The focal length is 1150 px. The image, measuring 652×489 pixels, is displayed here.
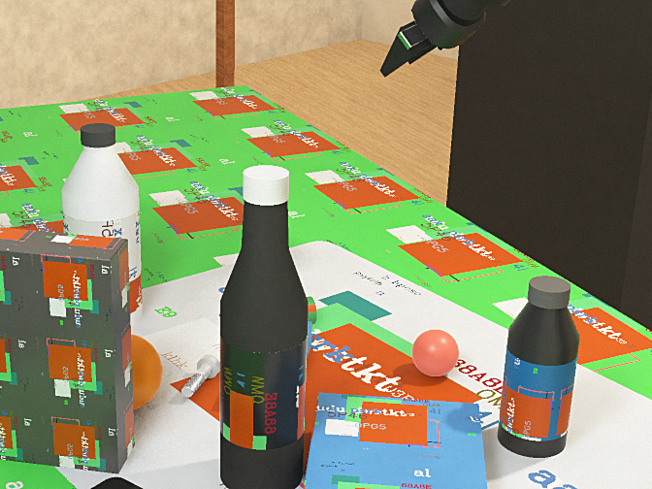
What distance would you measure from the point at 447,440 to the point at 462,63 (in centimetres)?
153.3

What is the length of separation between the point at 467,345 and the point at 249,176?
1.211ft

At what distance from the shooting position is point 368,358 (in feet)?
3.294

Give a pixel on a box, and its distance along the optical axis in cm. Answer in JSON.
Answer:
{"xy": [59, 347], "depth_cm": 79.2}

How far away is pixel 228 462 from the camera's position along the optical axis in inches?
31.74

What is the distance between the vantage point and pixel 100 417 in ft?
2.654

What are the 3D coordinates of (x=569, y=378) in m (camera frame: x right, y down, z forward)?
(0.178, 0.099, 0.850)

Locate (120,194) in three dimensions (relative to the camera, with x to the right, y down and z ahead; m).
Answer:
(-0.177, -0.043, 0.988)

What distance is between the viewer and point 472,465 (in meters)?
0.793

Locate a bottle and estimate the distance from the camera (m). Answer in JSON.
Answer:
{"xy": [539, 372], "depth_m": 0.841}

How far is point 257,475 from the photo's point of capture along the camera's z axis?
0.798m

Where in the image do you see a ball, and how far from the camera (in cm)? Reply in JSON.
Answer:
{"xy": [435, 352], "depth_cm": 95.6}

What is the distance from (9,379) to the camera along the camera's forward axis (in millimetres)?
809

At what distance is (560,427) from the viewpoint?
0.864 meters

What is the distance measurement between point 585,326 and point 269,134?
660mm

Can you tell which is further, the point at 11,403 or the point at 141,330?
the point at 141,330

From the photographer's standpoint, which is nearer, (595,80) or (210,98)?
(210,98)

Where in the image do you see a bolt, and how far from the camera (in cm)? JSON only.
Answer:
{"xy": [203, 373], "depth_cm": 94.1}

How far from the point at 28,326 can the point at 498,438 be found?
36.4 cm

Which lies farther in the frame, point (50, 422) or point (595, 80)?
point (595, 80)

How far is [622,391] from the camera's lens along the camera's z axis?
96.7cm
